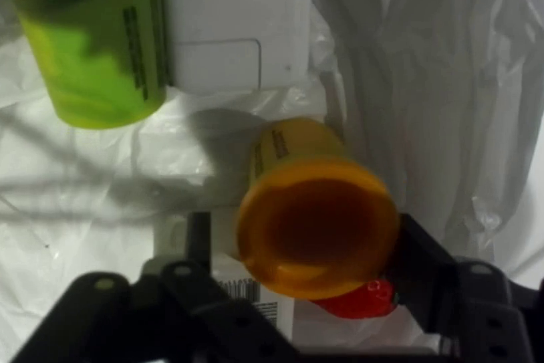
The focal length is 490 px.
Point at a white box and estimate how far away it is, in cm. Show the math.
Location: (237, 10)
Edges: (166, 16), (309, 13)
Size in pixels = √((309 − 166)² + (16 − 13)²) = 143 px
Physical size ≈ 4.3 cm
Distance = focal length × physical size / size in pixels = 490 × 4.3 / 143 = 14.7 cm
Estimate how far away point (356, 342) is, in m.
0.219
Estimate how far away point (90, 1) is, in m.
0.125
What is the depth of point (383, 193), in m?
0.145
